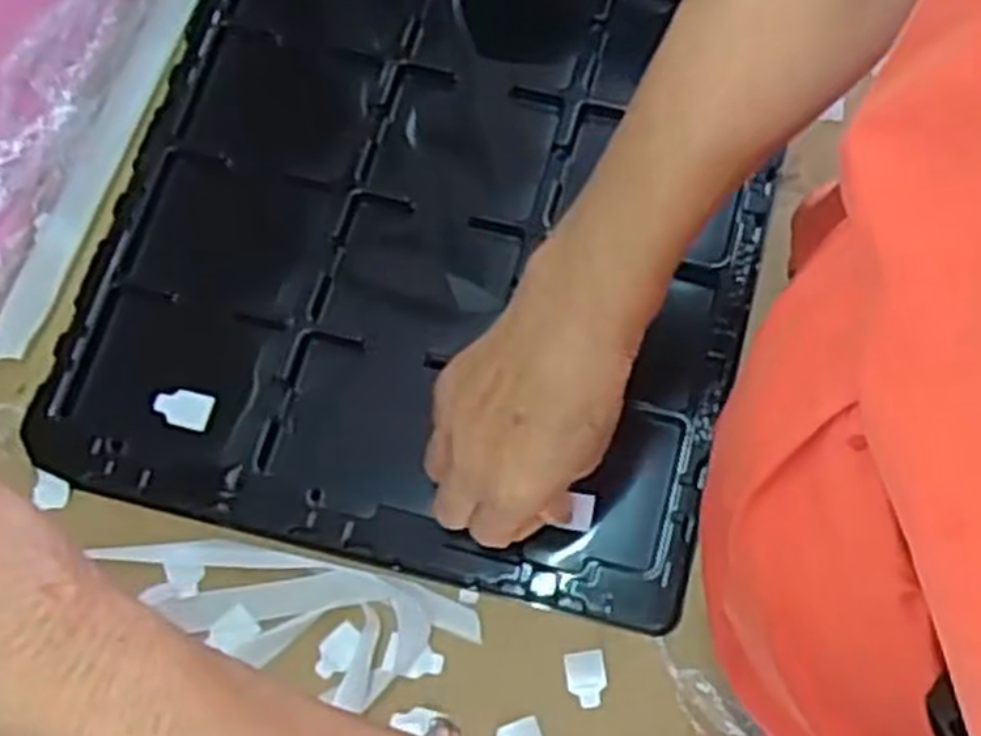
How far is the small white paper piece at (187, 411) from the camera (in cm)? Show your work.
Opposite edges: (152, 401), (211, 417)
Real span ≈ 3.1 cm
Apparent span = √((211 − 152)² + (417 − 401)²) = 61 px
Focal length ≈ 1050 px
Distance from the camera = focal length × real span / apparent span = 1050 × 3.1 / 61 = 53.4 cm
